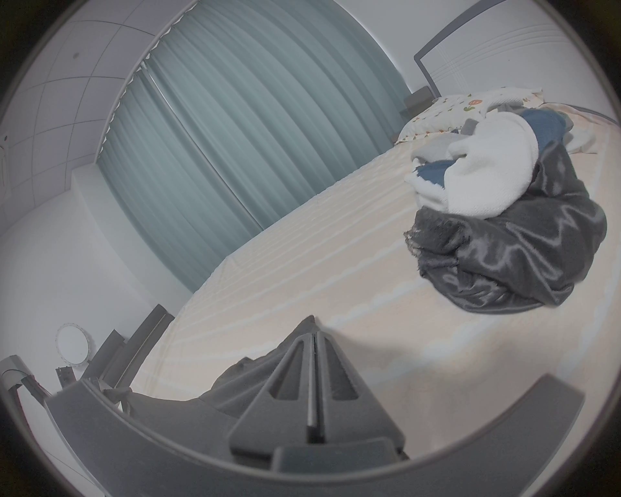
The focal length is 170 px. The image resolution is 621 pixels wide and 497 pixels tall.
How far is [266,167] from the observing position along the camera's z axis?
4.092 feet

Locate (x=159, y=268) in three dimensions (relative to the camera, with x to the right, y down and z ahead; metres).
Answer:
(-1.985, 0.254, 1.741)

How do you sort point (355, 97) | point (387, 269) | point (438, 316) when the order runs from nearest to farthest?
point (438, 316)
point (387, 269)
point (355, 97)

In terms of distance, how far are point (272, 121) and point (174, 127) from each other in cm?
97.6

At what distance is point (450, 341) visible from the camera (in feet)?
0.323

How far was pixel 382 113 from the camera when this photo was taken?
1.004m

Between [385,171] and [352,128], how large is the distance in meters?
0.790

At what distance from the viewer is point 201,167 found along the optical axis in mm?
1251

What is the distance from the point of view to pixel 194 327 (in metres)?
0.496

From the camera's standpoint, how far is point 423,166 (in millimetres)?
209

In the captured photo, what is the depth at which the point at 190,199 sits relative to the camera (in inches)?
54.89

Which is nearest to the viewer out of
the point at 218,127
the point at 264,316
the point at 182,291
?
the point at 264,316

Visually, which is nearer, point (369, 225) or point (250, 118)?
point (369, 225)

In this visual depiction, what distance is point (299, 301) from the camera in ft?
0.886

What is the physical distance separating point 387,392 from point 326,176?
1.343 m

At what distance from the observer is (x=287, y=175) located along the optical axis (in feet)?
4.170

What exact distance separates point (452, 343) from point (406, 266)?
108 millimetres

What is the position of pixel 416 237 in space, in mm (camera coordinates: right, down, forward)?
(100, -11, 142)

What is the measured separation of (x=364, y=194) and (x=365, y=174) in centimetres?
28.1

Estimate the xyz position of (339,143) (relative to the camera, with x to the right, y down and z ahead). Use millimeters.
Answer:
(225, -793, 1133)

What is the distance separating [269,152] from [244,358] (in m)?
1.356

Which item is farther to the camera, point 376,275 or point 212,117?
point 212,117

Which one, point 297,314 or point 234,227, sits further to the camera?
point 234,227
